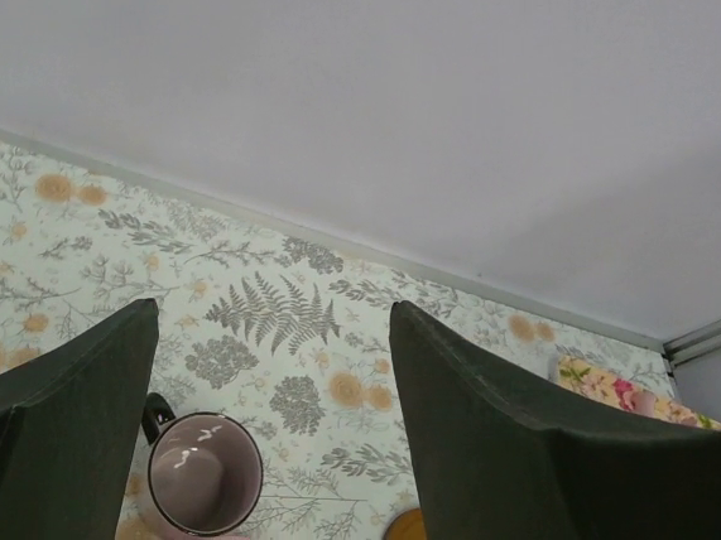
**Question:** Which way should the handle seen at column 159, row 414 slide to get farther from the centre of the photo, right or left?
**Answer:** left

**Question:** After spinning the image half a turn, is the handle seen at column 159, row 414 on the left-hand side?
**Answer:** no

